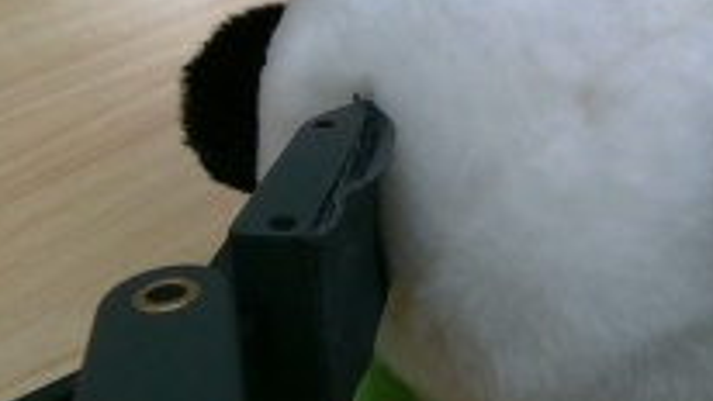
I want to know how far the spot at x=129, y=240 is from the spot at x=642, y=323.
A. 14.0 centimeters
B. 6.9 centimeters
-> A. 14.0 centimeters
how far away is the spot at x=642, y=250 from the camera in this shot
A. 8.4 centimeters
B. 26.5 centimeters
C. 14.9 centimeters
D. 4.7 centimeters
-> A. 8.4 centimeters
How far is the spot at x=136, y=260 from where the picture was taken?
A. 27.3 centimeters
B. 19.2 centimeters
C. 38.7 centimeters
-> B. 19.2 centimeters
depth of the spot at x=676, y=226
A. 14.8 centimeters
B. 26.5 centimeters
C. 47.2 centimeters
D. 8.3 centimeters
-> D. 8.3 centimeters
